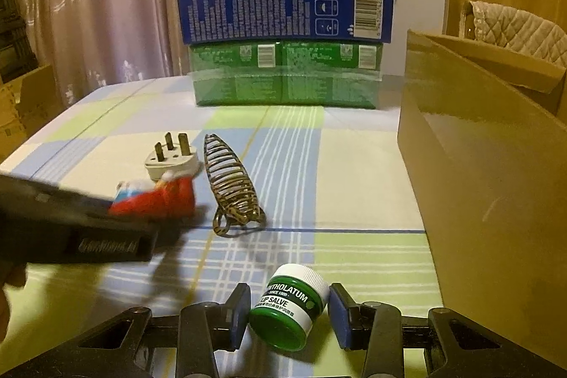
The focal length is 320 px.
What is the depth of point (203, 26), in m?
0.356
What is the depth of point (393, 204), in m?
0.252
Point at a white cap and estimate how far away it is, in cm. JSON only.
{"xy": [292, 309], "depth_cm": 12.2}
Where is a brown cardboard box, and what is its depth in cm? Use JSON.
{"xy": [514, 193], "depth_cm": 9.8}
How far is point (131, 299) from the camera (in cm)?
18.2
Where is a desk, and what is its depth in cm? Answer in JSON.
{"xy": [357, 185], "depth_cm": 27.3}
